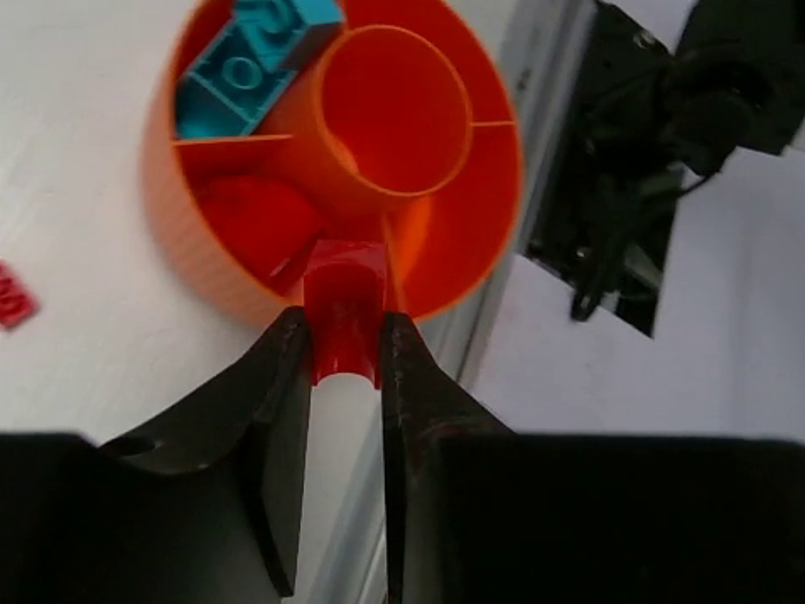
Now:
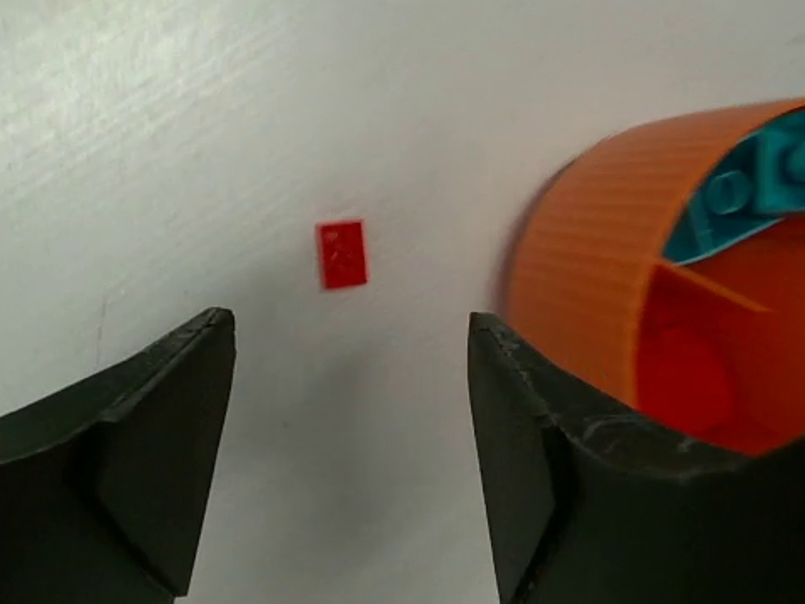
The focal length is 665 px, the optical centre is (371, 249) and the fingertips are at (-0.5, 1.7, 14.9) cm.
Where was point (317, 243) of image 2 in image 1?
out of view
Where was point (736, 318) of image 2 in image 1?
[283, 148]
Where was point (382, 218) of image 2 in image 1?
[15, 248]
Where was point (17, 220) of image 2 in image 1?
out of view
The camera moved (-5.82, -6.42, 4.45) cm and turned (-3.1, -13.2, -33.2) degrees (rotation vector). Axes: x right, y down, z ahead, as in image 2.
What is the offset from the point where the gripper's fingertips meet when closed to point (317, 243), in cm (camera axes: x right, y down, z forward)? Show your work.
In image 1: out of view, so can't triangulate
Depth: about 24.3 cm
Right of the camera = (x - centre x) * depth / focal length = (317 - 371) * 24.3 / 665 = -2.0 cm
Down from the camera = (y - centre y) * depth / focal length = (243 - 249) * 24.3 / 665 = -0.2 cm
Offset = (right, down, depth) - fingertips = (-2.0, -0.2, 24.3) - (-0.5, 1.7, 14.9) = (-1.5, -1.9, 9.4) cm
Between the fingers? no
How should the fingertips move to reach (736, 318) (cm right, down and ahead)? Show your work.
In image 1: (283, 148)
Lens distortion: small
With the camera's turn undone = (283, 148) rotated by (3.1, 13.2, 33.2) degrees = (510, 123)
Shift in x = 510 - 736 = -226 px
Pixels from centre = 510 - 371 = 139 px
Depth = (focal length * move right - pixels from centre * move ahead) / shift = (665 * (-5.82) - 139 * 4.45) / (-226) = (-3870.3 - 618.55) / (-226) = -4488.85 / (-226) = 19.9 cm
Right of the camera = (x - centre x) * depth / focal length = (736 - 371) * 19.9 / 665 = 10.9 cm
Down from the camera = (y - centre y) * depth / focal length = (318 - 249) * 19.9 / 665 = 2.1 cm
Offset = (right, down, depth) - fingertips = (10.9, 2.1, 19.9) - (-0.5, 1.7, 14.9) = (11.4, 0.4, 5.0) cm
Between the fingers? no
